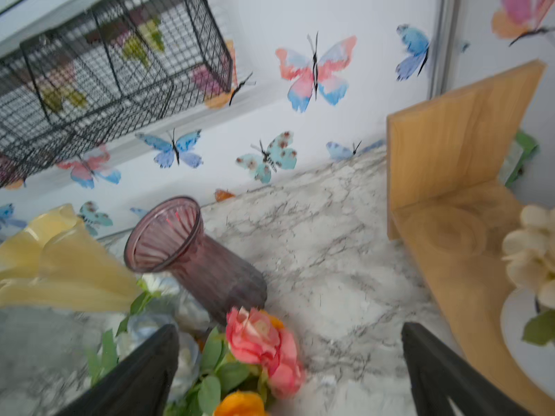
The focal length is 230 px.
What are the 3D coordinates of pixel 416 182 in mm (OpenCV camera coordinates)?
(186, -31, 305)

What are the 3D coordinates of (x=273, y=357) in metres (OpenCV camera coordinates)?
(-0.004, 0.177, 0.296)

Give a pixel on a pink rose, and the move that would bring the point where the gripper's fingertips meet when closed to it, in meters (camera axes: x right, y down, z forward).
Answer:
(259,335), offset (-0.025, 0.095, 0.190)

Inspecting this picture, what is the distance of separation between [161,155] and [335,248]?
1.416ft

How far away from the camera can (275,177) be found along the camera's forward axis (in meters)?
0.589

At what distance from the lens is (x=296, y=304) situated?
1.268ft

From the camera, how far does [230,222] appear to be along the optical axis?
21.80 inches

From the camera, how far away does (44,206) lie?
2.064ft

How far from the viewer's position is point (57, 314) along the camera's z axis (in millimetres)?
564

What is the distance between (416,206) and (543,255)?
222mm

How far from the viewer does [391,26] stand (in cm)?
40.1

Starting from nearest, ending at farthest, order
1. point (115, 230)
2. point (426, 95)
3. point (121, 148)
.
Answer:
point (426, 95) < point (121, 148) < point (115, 230)

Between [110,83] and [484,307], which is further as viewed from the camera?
[110,83]

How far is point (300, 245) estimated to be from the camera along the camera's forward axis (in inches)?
17.74

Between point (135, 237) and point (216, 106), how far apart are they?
0.298 meters

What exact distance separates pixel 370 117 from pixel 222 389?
0.525m

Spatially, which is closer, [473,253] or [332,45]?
[473,253]

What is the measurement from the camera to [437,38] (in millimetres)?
416
